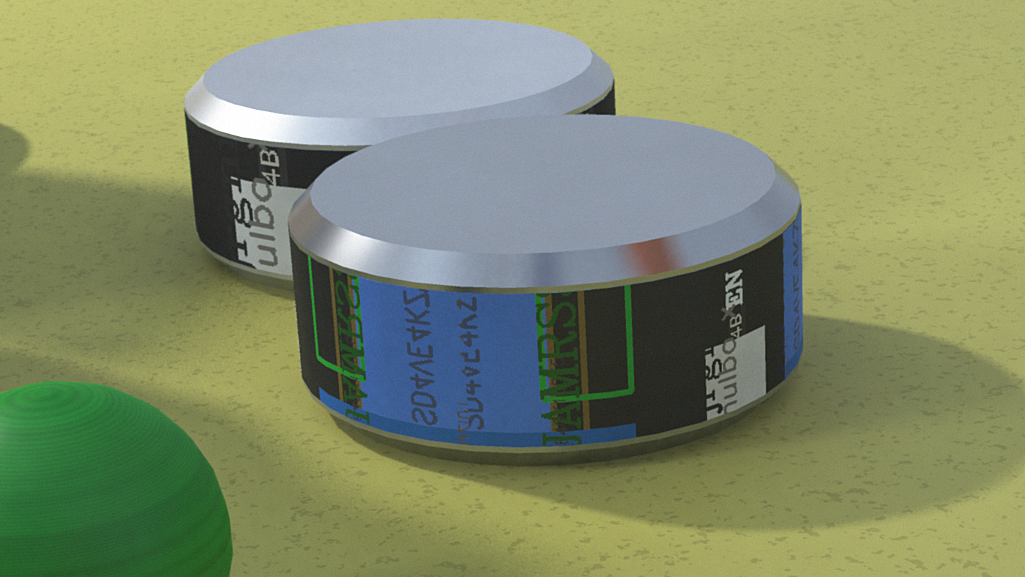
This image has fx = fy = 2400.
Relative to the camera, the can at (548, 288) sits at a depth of 35.9 cm.
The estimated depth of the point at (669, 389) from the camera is 36.9 cm.
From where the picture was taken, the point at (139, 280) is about 46.7 cm away.
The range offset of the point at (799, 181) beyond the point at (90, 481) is 21.9 cm.
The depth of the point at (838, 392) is 39.5 cm.
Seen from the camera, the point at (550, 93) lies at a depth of 45.0 cm.
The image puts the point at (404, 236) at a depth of 37.2 cm.
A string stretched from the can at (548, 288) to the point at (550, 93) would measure 9.8 cm.
